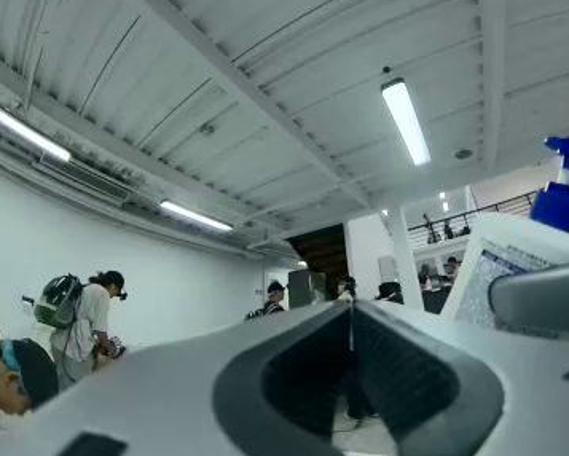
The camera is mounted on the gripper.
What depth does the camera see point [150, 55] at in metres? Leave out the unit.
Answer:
1.50
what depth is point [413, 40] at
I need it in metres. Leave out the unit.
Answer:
1.18
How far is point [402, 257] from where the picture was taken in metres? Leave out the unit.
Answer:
3.00
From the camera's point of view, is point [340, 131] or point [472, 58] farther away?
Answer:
point [340, 131]
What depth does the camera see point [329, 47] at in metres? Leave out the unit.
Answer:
1.35
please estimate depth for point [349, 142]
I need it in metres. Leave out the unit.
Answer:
2.35
